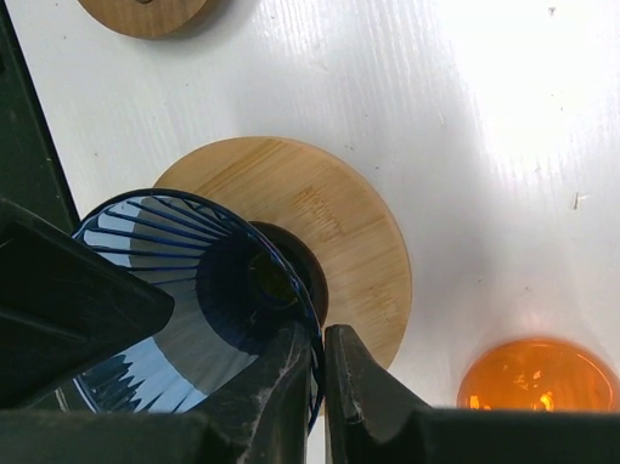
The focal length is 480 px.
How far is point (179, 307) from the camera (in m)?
0.193
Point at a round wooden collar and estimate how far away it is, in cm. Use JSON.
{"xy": [285, 184], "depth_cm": 17.7}
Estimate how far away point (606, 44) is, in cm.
21.6
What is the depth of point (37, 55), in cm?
29.5
